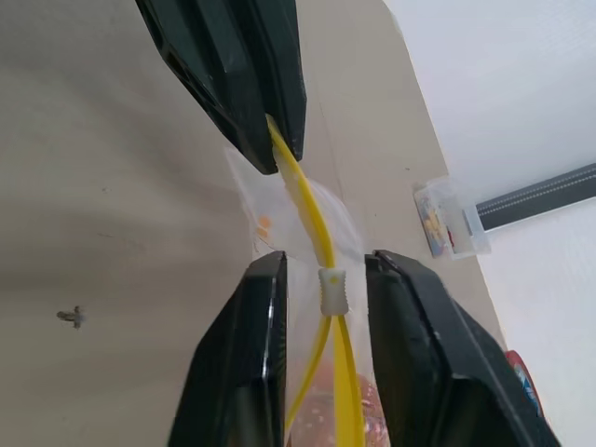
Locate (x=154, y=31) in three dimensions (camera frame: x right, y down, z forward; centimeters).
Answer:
(-3.5, -4.9, 9.1)

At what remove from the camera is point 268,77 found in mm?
93

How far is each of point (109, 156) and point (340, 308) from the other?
0.410ft

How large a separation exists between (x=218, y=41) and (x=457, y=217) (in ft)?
1.557

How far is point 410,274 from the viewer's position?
0.242 feet

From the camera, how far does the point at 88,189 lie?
0.148 meters

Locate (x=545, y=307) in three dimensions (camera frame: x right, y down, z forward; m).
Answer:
(0.475, 0.159, 0.675)

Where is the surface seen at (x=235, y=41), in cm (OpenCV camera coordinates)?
(-1.4, -4.4, 8.7)

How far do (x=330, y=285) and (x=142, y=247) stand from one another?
9.7 cm

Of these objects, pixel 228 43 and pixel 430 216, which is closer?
pixel 228 43

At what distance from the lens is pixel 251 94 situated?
0.091 meters

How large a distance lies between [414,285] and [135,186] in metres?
0.136

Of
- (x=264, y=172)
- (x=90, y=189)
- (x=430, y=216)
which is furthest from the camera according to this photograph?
(x=430, y=216)

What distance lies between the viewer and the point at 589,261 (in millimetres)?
656

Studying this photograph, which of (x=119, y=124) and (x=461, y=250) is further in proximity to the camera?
(x=461, y=250)

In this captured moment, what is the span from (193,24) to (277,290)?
66 mm

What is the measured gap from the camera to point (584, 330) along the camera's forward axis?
629 mm

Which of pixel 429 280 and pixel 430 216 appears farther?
pixel 430 216

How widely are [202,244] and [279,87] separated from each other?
0.342ft

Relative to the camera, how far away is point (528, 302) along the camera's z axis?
0.695 m

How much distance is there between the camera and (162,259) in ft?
0.528

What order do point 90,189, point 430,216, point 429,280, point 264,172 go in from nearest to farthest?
point 429,280, point 264,172, point 90,189, point 430,216

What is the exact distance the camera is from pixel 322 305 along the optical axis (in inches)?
3.79
